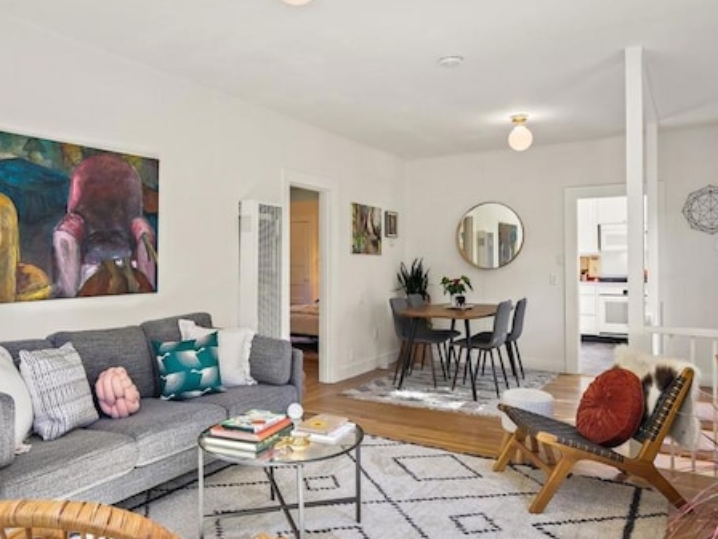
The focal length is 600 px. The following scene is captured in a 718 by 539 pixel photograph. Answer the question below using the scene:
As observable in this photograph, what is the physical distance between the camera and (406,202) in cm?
753

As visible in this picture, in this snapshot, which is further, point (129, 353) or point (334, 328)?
point (334, 328)

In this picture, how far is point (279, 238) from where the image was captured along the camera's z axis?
5.01 metres

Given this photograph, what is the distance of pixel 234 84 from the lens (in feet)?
13.8

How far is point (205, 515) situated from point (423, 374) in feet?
12.8

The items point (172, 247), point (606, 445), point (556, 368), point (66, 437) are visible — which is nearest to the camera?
point (66, 437)

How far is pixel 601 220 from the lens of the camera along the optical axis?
9.29 meters

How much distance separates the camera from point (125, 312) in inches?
143

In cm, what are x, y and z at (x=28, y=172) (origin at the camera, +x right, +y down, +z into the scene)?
(-175, -51, 304)

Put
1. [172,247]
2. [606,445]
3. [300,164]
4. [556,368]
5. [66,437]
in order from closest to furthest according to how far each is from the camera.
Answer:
[66,437] → [606,445] → [172,247] → [300,164] → [556,368]

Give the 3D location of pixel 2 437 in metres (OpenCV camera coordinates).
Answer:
(-1.33, 0.62, 2.15)

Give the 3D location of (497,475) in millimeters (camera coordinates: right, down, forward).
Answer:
(752, 1127, 3376)

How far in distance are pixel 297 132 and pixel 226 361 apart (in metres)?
2.53

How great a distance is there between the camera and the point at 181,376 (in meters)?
3.30

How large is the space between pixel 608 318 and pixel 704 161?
3.58m

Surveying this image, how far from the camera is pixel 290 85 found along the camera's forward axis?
169 inches

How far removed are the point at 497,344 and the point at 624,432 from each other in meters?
2.58

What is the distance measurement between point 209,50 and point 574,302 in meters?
4.80

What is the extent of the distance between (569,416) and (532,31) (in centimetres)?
296

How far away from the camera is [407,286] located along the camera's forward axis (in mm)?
7160

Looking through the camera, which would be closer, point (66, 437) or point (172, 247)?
point (66, 437)

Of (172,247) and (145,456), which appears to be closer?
(145,456)

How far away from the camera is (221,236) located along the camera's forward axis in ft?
14.5
